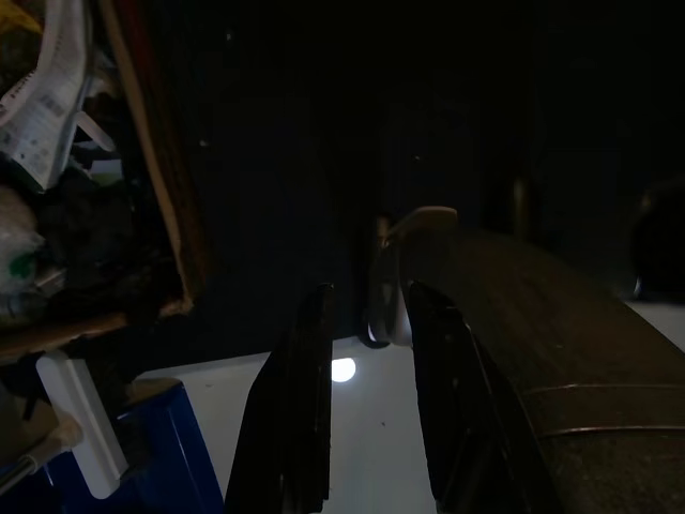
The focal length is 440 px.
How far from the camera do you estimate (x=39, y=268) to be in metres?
0.445

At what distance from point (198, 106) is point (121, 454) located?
0.478m

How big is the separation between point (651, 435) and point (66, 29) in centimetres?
48.4

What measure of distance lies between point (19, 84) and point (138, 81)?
0.316 feet

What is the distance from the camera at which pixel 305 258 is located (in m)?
0.630

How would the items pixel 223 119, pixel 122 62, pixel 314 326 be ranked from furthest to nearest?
pixel 223 119 > pixel 122 62 > pixel 314 326

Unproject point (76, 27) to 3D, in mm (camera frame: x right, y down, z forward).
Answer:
(-237, -199, 380)

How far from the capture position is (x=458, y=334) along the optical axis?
0.290 feet

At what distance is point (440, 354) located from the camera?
87 mm

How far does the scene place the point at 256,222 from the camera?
617mm

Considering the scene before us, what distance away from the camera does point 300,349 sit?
0.086 metres

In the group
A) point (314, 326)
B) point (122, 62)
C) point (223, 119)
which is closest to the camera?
point (314, 326)

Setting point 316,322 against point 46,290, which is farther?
point 46,290

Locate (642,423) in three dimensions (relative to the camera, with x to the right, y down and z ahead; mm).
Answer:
(76, 44, 111)

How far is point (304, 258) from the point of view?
0.630 m

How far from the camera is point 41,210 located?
16.93 inches

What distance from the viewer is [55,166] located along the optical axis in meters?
0.420

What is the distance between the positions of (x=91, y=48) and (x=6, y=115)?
0.095m

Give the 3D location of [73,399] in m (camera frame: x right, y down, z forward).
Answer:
(-0.316, 0.169, 0.498)

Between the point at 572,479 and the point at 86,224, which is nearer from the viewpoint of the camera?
the point at 572,479

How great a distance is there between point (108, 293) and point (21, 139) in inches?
6.51

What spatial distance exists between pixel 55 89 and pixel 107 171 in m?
0.086

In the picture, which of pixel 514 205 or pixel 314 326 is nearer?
pixel 314 326
